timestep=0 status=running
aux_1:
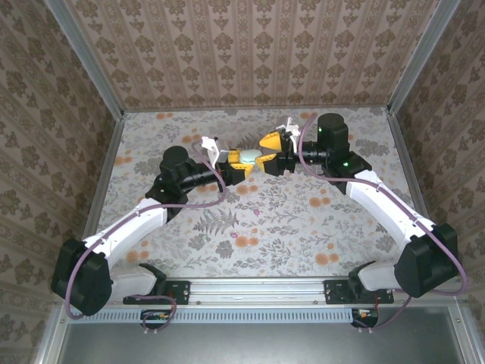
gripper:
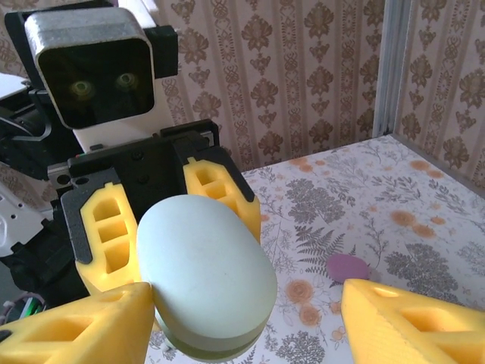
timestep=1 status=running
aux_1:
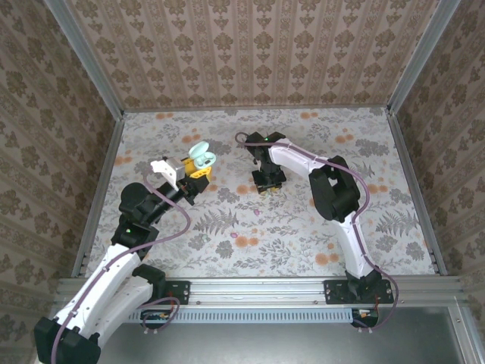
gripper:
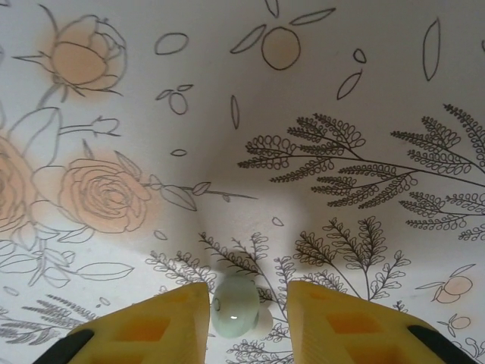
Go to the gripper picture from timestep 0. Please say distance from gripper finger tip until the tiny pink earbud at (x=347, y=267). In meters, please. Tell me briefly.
It measures 0.383 m.
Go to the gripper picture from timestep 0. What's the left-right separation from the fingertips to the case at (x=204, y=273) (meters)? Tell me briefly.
Looks like 0.014 m to the left.
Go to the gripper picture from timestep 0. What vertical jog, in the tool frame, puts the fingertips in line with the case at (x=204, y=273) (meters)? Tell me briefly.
Nudge it 0.006 m up.
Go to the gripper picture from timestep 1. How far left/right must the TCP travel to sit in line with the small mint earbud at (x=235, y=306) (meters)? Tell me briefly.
0.004 m to the left, more or less.
